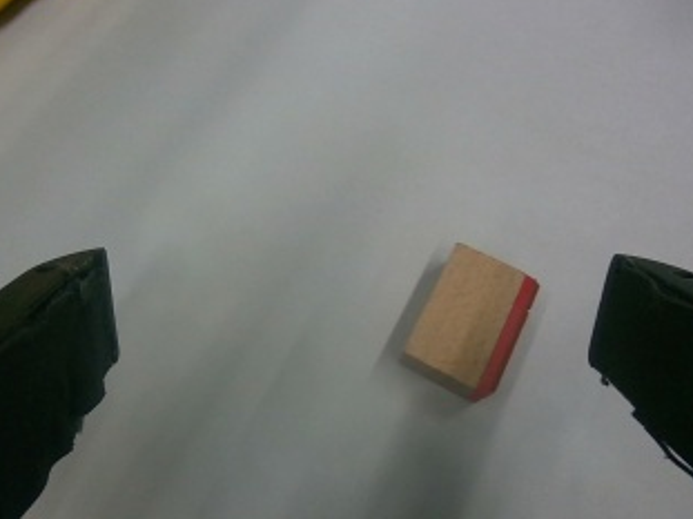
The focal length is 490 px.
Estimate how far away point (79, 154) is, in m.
0.17
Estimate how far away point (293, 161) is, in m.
0.17
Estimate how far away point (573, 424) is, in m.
0.13
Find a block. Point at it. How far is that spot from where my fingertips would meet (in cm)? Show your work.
Where the fingertips would meet: at (348, 284), depth ≈ 11.4 cm
Block: at (460, 346), depth ≈ 12.3 cm
Forward = object depth - fingertip depth = 12.3 - 11.4 = 0.9 cm
Right of the fingertips ≈ 2.9 cm
Down from the fingertips ≈ 1.7 cm
Distance = sqrt(forward^2 + right^2 + down^2) = sqrt(0.9^2 + 2.9^2 + 1.7^2) = 3.5 cm
